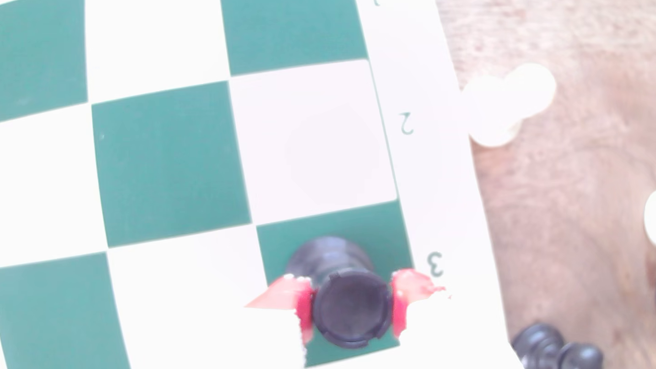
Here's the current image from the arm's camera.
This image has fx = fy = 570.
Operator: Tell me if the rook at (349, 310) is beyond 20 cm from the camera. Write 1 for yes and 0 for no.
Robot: 0
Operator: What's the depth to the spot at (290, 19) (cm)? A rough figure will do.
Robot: Around 15 cm.
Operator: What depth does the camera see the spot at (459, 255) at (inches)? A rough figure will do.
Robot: Around 6 in.
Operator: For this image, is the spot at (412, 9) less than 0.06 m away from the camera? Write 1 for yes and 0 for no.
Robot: 0
